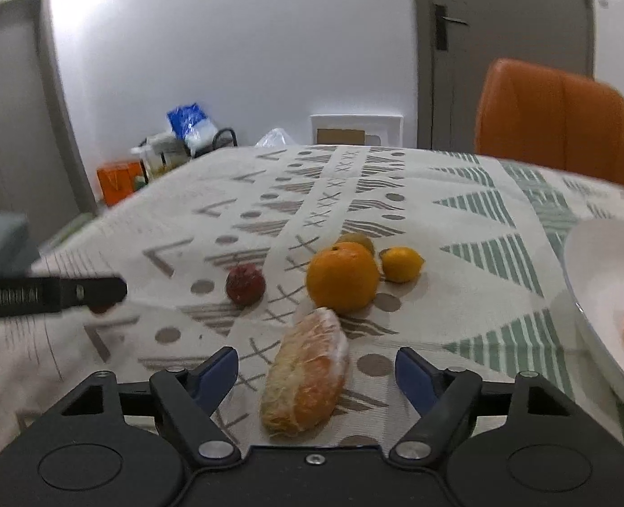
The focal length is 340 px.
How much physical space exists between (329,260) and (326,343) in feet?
0.168

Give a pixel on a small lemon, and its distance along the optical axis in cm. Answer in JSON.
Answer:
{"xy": [402, 264], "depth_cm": 20.8}

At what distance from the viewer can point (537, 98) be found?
526 mm

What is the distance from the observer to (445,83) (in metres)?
1.350

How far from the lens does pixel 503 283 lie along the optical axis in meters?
0.200

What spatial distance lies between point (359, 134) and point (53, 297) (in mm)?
1640

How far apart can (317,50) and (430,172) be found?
1.443 metres

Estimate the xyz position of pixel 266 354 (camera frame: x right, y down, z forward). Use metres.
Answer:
(-0.025, 0.055, 0.177)

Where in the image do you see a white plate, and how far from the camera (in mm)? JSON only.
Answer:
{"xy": [599, 290], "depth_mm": 168}

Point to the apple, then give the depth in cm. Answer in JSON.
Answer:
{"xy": [245, 283], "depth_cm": 20.5}

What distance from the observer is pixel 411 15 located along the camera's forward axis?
122.2 cm

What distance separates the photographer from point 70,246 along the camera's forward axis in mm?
309

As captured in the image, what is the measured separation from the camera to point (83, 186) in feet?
7.202

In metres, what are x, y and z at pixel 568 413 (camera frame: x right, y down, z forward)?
(0.064, 0.039, 0.058)

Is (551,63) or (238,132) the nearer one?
(551,63)

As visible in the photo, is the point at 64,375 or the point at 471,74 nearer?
the point at 64,375

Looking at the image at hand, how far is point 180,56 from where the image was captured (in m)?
1.661

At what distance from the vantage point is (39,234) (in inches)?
76.70

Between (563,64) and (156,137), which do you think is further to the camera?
(156,137)

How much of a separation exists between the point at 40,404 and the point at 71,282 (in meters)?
0.093
